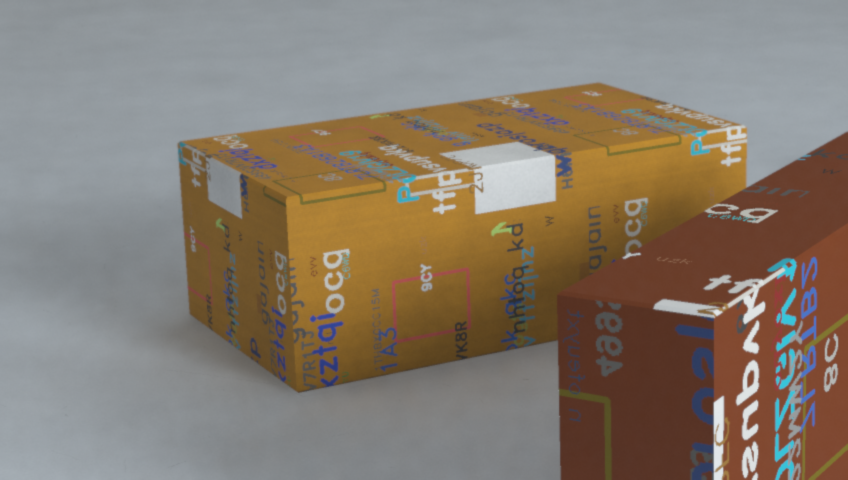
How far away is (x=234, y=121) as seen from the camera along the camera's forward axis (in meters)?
1.010

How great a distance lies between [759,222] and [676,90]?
56.1 centimetres

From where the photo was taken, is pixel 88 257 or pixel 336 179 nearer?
pixel 336 179

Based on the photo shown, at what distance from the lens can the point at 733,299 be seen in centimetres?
43.2

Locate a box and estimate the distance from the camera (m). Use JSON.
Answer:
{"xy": [434, 223], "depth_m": 0.630}

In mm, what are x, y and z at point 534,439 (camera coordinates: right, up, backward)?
(32, -57, -577)

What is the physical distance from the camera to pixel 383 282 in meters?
0.626

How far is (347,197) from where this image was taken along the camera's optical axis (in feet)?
2.014

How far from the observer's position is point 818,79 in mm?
1058

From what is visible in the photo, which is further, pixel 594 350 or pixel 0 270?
pixel 0 270

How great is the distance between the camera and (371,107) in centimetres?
103.0

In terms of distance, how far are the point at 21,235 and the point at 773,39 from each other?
52.5cm

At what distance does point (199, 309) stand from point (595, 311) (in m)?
0.278

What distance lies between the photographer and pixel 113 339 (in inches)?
26.77

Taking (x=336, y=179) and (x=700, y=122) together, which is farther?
(x=700, y=122)

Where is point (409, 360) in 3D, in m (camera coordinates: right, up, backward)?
(-0.005, -0.038, -0.637)

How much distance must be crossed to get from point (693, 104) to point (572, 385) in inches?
22.88

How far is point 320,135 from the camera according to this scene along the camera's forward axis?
0.685 meters
